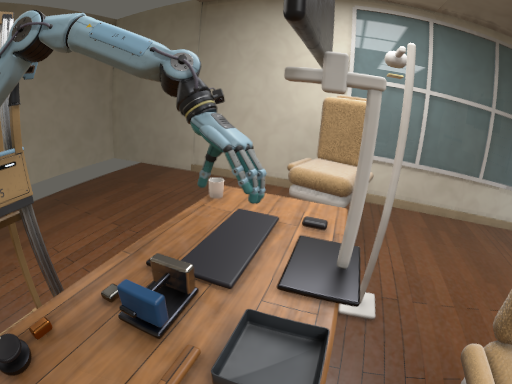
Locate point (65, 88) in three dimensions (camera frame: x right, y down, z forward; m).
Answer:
(-3.570, -1.940, 3.776)

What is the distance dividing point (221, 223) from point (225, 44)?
387.7 centimetres

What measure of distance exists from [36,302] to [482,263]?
13.247 feet

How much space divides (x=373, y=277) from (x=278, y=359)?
196.5cm

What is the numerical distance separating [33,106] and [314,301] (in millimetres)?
5072

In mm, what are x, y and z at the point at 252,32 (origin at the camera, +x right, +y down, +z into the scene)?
(-56, -2536, 3669)

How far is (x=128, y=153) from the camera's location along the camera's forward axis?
523.1 centimetres

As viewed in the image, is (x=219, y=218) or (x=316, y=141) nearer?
(x=219, y=218)

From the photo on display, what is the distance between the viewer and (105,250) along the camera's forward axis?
2153 mm

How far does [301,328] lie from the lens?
0.49 m

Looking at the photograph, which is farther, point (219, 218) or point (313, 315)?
point (219, 218)

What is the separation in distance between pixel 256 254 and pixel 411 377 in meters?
1.33

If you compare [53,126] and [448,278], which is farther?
[53,126]

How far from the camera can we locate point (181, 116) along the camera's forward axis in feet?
14.82

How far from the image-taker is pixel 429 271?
2128 millimetres

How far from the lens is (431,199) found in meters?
3.50

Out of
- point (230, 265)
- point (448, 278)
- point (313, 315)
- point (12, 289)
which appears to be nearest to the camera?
point (313, 315)

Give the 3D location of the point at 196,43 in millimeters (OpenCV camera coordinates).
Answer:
(-1030, -2571, 3991)

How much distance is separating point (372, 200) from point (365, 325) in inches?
102.61

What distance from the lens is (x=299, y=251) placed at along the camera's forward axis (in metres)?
0.80

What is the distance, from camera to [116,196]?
337.4 centimetres

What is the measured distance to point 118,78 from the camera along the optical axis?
4762 mm

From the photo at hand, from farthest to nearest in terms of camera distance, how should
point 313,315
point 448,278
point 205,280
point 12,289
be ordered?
1. point 448,278
2. point 12,289
3. point 205,280
4. point 313,315
